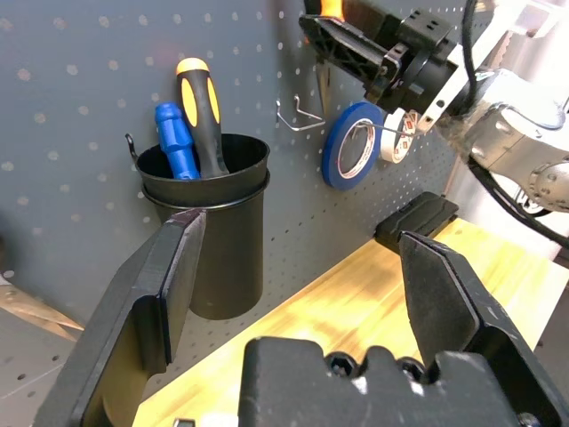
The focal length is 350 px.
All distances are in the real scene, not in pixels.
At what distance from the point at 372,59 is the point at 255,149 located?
113mm

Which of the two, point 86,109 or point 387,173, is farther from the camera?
point 387,173

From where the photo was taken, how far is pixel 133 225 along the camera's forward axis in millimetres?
280

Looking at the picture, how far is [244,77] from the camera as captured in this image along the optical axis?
297 millimetres

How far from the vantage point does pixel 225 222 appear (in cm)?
23.0

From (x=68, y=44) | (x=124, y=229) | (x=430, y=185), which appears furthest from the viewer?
(x=430, y=185)

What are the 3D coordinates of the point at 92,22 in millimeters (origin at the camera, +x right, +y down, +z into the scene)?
(-114, -116, 209)

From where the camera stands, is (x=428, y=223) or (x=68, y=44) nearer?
(x=68, y=44)

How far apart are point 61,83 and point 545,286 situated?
69.1 centimetres

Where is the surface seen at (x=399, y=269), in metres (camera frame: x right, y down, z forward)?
(0.199, 0.092, 0.598)

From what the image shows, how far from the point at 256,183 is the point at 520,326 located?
48.0cm

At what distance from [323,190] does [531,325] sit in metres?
0.365

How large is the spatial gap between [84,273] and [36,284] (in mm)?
30

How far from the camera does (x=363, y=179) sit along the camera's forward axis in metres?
0.499

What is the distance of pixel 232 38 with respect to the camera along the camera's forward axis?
275 millimetres

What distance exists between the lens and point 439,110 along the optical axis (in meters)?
0.261

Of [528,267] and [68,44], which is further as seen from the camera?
[528,267]

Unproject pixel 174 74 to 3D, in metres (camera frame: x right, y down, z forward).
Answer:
(-0.079, -0.103, 0.255)

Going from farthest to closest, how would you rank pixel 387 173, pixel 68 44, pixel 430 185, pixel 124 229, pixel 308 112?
1. pixel 430 185
2. pixel 387 173
3. pixel 308 112
4. pixel 124 229
5. pixel 68 44

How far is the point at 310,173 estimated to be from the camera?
16.20 inches

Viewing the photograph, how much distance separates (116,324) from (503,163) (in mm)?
293

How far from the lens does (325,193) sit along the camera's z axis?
45.2 centimetres

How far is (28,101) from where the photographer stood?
203mm
